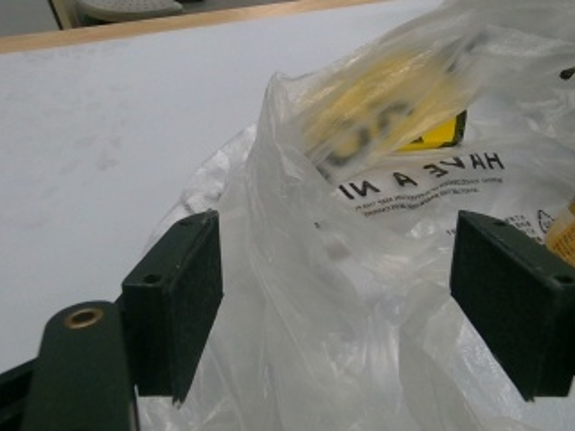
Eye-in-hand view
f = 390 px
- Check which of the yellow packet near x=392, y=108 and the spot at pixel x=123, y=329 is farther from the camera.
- The yellow packet near x=392, y=108.
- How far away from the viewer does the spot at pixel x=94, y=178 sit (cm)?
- 24.1 cm.
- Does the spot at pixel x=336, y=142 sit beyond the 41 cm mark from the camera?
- Nope.
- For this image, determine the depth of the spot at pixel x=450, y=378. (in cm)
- 16.1 cm.
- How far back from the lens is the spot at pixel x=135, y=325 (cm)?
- 6.7 cm.
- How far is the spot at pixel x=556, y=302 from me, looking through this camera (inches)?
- 2.5 in.
